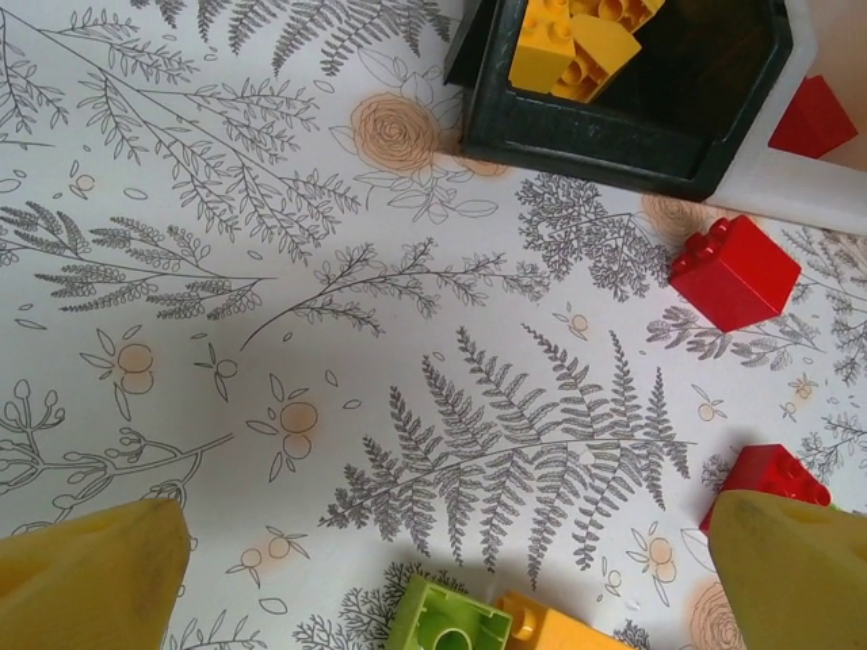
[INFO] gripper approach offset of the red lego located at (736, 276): 145 millimeters
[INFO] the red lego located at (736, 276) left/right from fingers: right: 127 millimeters
